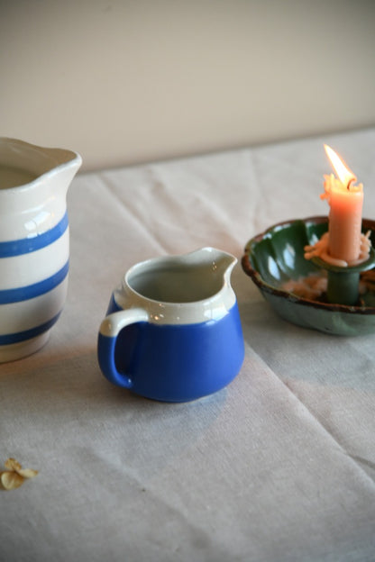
A ruler laid along the lit candle flame would read about 0.030 meters.
From the viewpoint of this photo, the orange candle is 0.689 meters away.
The width of the orange candle is 0.021 meters.
